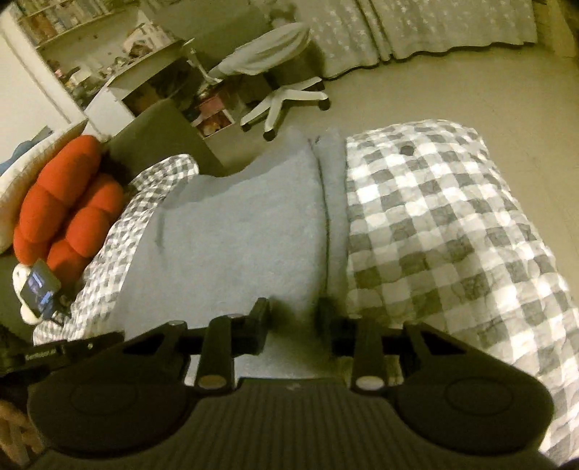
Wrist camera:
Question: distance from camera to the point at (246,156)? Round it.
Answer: About 133 cm.

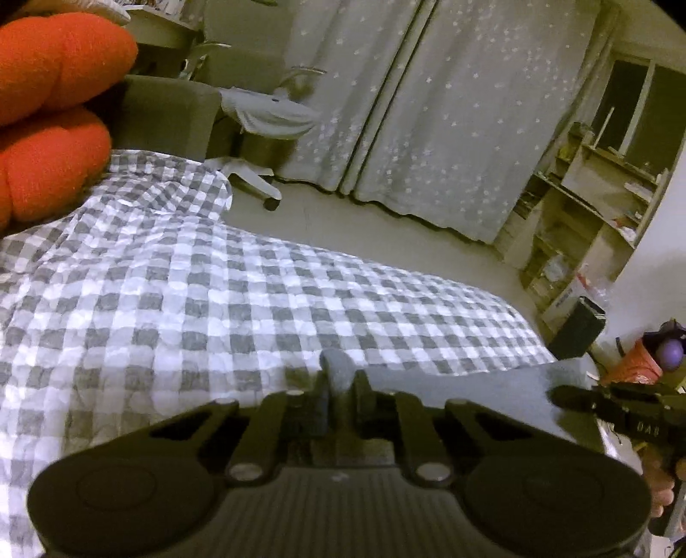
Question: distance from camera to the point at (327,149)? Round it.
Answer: About 167 cm.

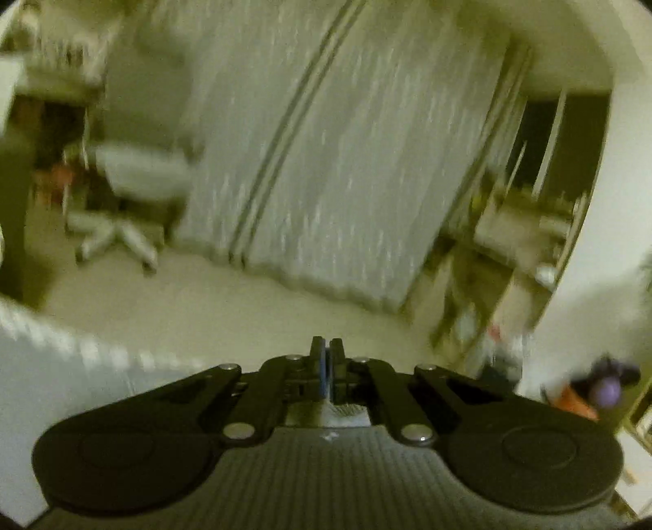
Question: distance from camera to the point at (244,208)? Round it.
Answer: About 161 cm.

